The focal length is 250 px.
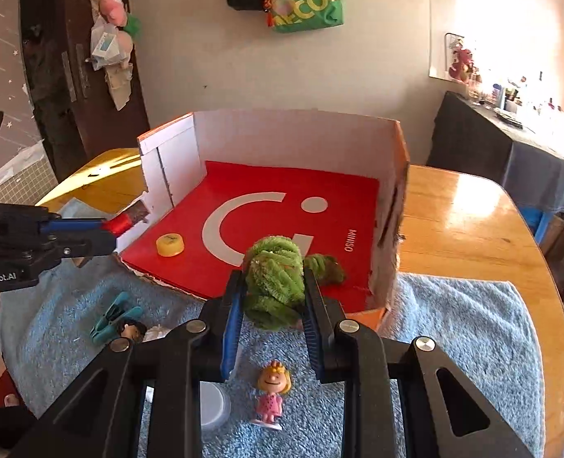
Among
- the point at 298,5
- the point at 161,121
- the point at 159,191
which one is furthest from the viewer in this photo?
the point at 161,121

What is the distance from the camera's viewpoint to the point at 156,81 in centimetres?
127.6

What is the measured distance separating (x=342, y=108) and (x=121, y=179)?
1080 mm

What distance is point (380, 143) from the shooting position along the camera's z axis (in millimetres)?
265

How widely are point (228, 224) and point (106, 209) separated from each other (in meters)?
0.231

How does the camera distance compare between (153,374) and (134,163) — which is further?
(134,163)

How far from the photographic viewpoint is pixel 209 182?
0.368 m

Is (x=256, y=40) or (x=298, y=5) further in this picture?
(x=256, y=40)

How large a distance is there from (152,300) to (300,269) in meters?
0.174

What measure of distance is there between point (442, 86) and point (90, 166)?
4.761 ft

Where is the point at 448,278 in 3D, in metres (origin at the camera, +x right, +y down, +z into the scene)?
(0.167, 0.052, 0.212)

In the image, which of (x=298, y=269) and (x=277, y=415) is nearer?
(x=298, y=269)

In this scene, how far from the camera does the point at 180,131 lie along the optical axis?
0.999 ft

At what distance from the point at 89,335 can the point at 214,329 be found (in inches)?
7.89

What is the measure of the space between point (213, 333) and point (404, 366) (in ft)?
0.207

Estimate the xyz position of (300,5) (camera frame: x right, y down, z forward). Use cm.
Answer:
(9.2, -90.1, 73.3)

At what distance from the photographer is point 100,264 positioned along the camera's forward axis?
0.798ft

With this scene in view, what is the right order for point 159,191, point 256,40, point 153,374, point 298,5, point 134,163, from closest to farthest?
1. point 153,374
2. point 159,191
3. point 134,163
4. point 298,5
5. point 256,40

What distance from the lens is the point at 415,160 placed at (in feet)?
3.952

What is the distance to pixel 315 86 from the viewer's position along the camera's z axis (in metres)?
1.111

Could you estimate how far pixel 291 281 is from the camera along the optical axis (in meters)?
0.100

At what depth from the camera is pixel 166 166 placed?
29.8 cm

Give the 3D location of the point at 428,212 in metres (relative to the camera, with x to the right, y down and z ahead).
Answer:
(0.195, -0.019, 0.299)
